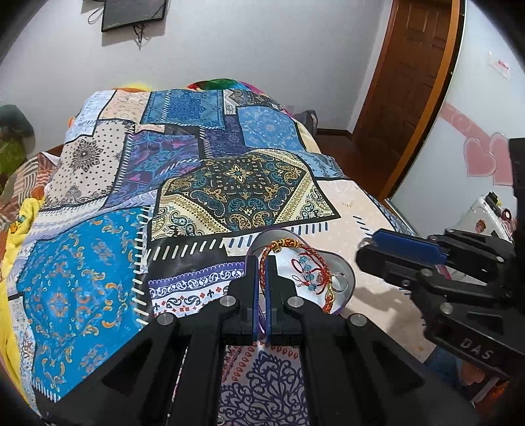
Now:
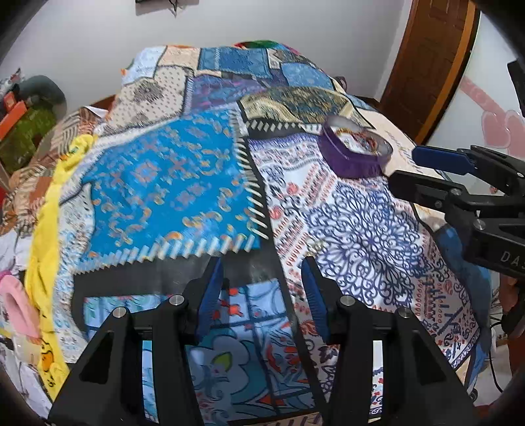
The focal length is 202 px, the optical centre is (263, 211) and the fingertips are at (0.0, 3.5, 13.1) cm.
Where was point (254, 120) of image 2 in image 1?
[158, 243]
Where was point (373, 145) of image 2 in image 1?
[324, 273]
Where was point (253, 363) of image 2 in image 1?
out of view
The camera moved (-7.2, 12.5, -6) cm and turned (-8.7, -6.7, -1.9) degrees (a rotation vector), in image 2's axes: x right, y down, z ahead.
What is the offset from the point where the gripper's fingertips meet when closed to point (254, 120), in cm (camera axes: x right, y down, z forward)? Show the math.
Same point in image 1: (158, 243)
Lens distortion: too large to triangulate
Depth by eye ≈ 25.7 cm
Right of the camera ≈ -1.1 cm
Down from the camera ≈ -12.5 cm
From the fingertips = (right, down, depth) − fingertips = (-1.1, -12.5, 25.7) − (0.0, 3.5, 13.1) = (-1.1, -16.0, 12.6) cm
If I closed now, would that point be between the fingertips? no
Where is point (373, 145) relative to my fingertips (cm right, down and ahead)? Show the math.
Same point in image 1: (324, 273)
Lens distortion: too large to triangulate
Depth by eye ≈ 22.7 cm
Right of the camera ≈ 14.5 cm
Down from the camera ≈ -8.8 cm
From the fingertips = (right, down, depth) − fingertips = (14.5, -8.8, 22.7) − (0.0, 3.5, 13.1) = (14.5, -12.3, 9.6) cm
If I closed now, would that point be between the fingertips? no
